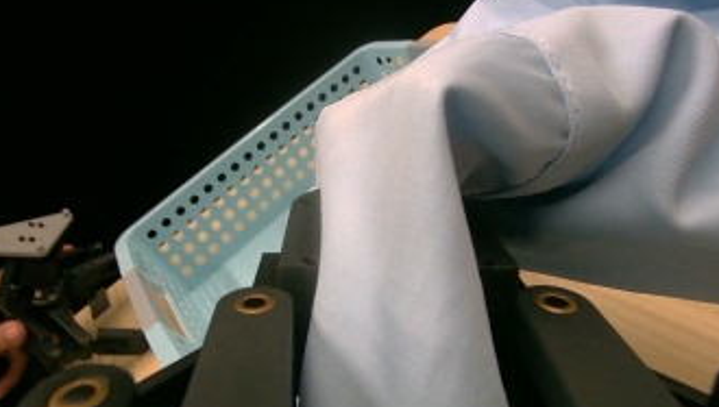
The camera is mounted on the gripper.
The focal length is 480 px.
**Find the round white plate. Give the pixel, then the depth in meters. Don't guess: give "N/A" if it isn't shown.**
N/A

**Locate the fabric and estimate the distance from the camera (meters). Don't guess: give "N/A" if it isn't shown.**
(578, 131), 0.09 meters

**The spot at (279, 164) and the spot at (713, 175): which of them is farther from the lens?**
Between the spot at (279, 164) and the spot at (713, 175), the more distant from the lens is the spot at (279, 164).

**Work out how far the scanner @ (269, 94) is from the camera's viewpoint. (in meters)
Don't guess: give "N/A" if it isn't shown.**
N/A

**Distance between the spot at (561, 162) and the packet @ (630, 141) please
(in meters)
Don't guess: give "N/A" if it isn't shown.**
N/A

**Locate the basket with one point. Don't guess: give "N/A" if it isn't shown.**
(242, 205)

